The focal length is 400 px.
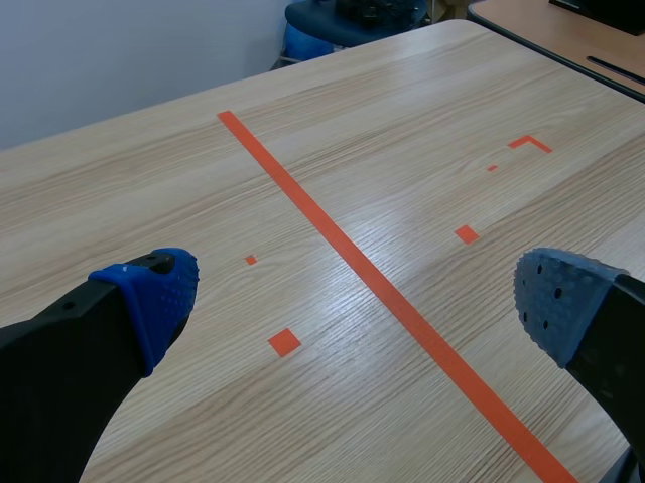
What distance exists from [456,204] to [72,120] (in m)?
1.154

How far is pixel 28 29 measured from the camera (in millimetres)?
929

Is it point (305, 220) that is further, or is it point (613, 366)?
point (305, 220)

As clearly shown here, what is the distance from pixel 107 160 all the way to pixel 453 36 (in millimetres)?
597

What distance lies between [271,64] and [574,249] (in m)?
1.594

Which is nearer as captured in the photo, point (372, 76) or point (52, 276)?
point (52, 276)

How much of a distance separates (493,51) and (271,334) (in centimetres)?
61.9

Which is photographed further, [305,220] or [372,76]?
[372,76]

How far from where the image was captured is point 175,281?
10.3 cm

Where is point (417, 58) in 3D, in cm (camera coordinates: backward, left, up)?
(-63.4, -14.7, 30.7)

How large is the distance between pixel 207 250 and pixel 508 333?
280mm

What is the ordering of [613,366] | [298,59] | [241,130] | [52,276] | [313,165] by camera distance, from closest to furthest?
[613,366] → [52,276] → [313,165] → [241,130] → [298,59]

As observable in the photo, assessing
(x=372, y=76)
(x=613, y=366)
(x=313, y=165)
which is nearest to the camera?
(x=613, y=366)

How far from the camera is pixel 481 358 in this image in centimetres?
31.9

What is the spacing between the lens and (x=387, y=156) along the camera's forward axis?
47.5 cm

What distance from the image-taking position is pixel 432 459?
271 mm

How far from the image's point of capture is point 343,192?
43.2 cm

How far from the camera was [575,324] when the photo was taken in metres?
0.089

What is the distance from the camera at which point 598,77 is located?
2.046 ft

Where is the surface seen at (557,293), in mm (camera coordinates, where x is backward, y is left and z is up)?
(-95, -56, -11)

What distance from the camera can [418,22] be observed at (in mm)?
1453

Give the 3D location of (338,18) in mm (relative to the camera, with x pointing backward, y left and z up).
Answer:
(-1452, -44, 853)

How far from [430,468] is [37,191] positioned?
1.478 feet
